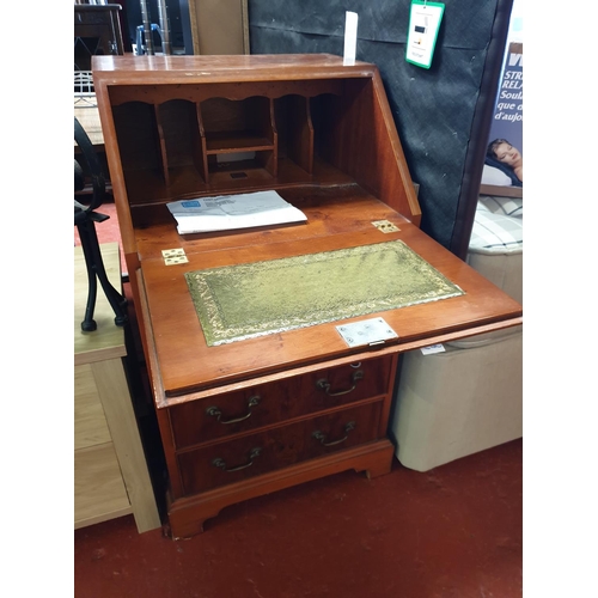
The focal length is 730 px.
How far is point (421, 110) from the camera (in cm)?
152.9
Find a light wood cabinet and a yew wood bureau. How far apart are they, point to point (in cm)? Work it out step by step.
Light wood cabinet: pixel (105, 415), depth ≈ 146.2 cm
Yew wood bureau: pixel (348, 217), depth ≈ 159.0 cm
Offset in the image plane ≈ 64.3 cm
Depth offset = 159.0 - 146.2 = 12.8 cm
Straight-line distance = √(offset in the image plane² + depth offset²) = √(64.3² + 12.8²) = 65.6 cm
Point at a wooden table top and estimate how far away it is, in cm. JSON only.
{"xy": [312, 340], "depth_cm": 120.5}
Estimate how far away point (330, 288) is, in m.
1.32
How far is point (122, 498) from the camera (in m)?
1.60
